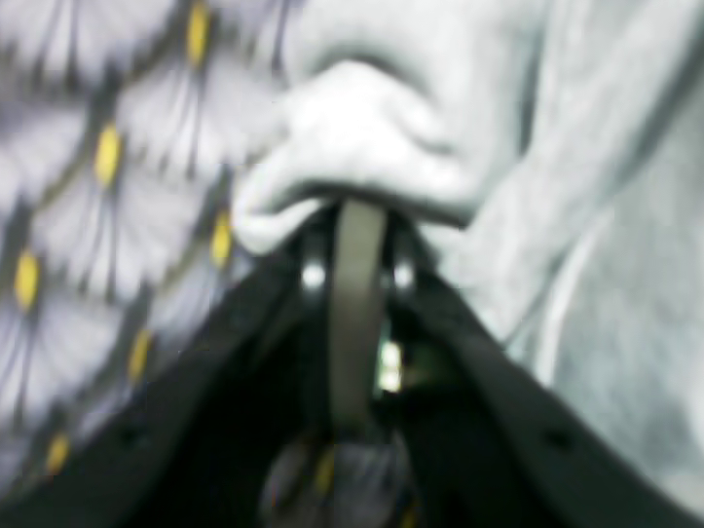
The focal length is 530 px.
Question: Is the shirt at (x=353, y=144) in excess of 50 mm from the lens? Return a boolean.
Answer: True

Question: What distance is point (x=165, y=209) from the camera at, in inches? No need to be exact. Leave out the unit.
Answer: 4

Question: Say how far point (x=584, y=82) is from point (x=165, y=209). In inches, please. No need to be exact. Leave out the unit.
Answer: 3

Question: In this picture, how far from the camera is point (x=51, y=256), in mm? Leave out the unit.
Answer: 94

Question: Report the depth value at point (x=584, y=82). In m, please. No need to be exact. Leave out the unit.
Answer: 0.10

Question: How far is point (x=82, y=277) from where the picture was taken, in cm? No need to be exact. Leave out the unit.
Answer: 10

